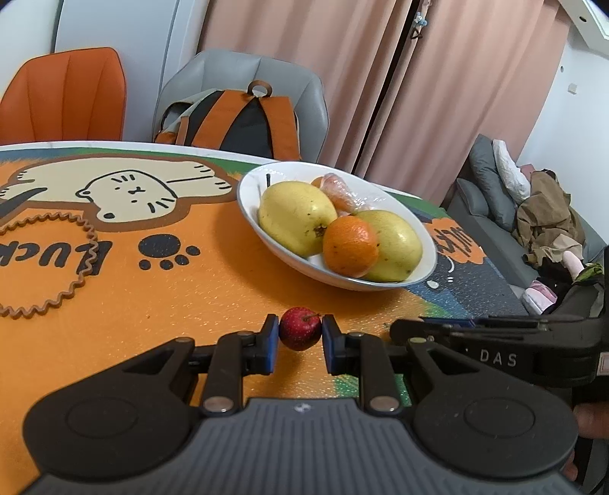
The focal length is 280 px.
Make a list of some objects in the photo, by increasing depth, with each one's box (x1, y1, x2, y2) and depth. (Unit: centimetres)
1. orange fruit: [322, 216, 379, 278], 18.3 cm
2. yellow-green pear: [258, 181, 337, 258], 20.2 cm
3. yellow-green pear: [356, 210, 422, 283], 20.6 cm
4. plastic-wrapped fruit: [311, 173, 368, 214], 22.8 cm
5. white bowl: [237, 162, 437, 291], 26.2 cm
6. orange and black backpack: [155, 80, 301, 161], 60.9 cm
7. gray chair: [153, 50, 328, 163], 63.8 cm
8. pink curtain: [200, 0, 411, 166], 113.2 cm
9. gray sofa: [447, 135, 606, 288], 165.8 cm

